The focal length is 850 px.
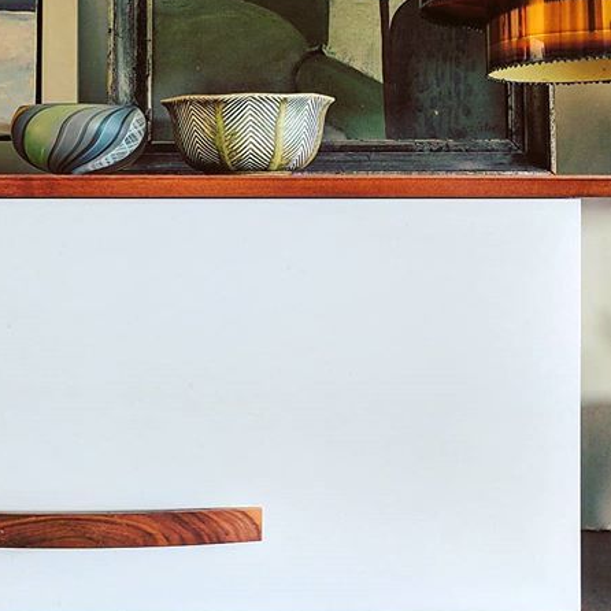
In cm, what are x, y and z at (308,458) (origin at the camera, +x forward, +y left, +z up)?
(65, 0, -12)

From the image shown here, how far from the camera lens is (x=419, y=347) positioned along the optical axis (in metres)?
0.64

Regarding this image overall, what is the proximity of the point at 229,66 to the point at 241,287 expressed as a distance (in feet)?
1.07

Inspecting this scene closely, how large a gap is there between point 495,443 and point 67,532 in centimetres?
33

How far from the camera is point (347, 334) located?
2.12 ft

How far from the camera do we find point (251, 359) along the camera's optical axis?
2.13ft

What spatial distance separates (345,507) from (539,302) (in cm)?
21

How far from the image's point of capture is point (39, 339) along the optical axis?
65 cm

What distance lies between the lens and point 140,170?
0.88 meters

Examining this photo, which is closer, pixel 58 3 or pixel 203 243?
pixel 203 243

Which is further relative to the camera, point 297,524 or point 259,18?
point 259,18

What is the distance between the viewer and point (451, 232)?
0.64m

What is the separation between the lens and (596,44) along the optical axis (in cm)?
57

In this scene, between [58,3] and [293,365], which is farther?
[58,3]

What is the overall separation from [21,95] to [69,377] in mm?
380

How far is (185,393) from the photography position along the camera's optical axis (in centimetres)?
65

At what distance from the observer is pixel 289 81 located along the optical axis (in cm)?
87

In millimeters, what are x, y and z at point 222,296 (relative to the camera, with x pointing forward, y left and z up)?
(646, 62, 7)

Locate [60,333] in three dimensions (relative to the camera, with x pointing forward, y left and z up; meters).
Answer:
(0.65, 0.18, -0.02)

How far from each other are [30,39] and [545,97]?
21.1 inches

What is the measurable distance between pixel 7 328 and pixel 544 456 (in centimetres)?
42
